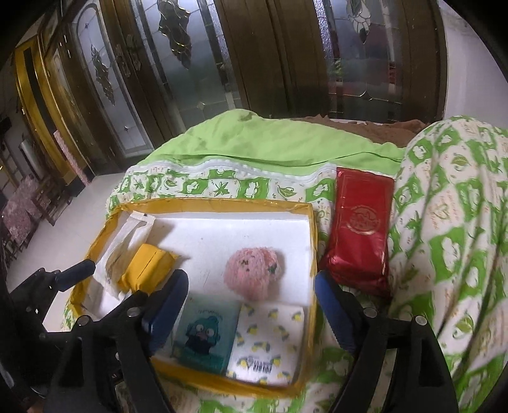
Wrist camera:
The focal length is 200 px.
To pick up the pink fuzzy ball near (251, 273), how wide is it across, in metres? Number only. 0.048
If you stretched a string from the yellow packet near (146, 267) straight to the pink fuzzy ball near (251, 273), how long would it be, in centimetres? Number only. 12.2
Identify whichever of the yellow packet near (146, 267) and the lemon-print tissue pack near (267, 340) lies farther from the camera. yellow packet
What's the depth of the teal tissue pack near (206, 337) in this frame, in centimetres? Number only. 15.0
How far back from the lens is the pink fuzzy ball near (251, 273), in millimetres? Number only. 171
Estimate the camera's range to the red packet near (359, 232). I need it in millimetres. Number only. 176
